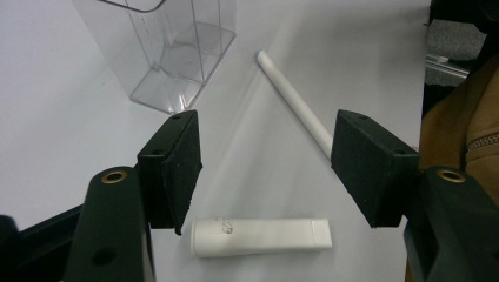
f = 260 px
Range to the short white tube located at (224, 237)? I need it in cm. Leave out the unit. 16
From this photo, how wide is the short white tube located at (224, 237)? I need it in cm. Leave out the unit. 2
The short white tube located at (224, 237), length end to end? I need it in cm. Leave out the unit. 9
